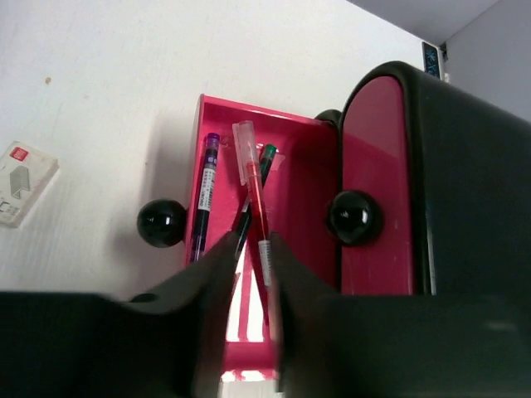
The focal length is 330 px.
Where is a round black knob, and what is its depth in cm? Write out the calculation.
Location: (162, 222)
Opposite edges: (137, 223), (185, 223)
Apparent span = 185 - 137 = 48 px
Real span ~ 2.8 cm
Depth = focal length * real span / apparent span = 330 * 2.8 / 48 = 19.2 cm
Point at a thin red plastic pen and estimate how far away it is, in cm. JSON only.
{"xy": [253, 186], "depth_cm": 21.9}
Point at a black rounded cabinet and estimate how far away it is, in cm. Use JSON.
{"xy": [473, 183], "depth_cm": 16.5}
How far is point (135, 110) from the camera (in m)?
0.29
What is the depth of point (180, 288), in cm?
8.3
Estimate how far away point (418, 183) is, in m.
0.15
